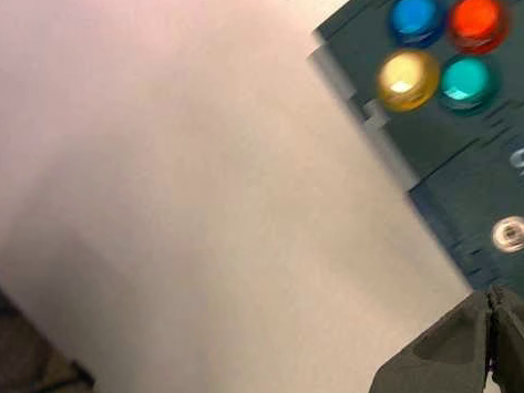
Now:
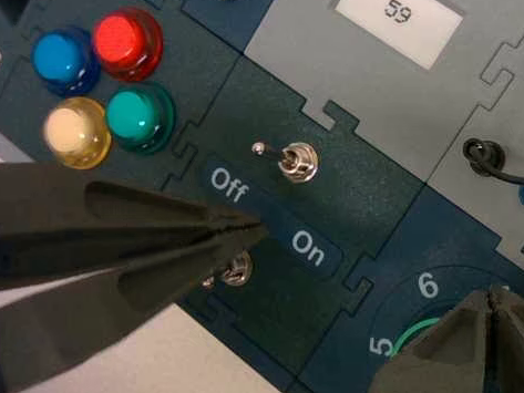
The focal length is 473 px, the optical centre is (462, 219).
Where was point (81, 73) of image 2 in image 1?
[429, 32]
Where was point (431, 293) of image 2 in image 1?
out of view
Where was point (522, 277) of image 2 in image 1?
out of view
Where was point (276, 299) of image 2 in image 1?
out of view
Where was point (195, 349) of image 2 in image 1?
[373, 288]
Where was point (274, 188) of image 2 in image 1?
out of view
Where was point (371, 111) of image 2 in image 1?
out of view
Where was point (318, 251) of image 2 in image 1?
out of view
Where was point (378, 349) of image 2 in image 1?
out of view
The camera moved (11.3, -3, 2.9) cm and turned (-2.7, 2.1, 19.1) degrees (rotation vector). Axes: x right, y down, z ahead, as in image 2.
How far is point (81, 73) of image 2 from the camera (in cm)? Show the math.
Match in image 1: (429, 32)
Lens distortion: too large to triangulate
Depth ≈ 21.1 cm
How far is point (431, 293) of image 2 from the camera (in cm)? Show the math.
Match in image 1: out of view, so can't triangulate
Depth ≈ 18.7 cm
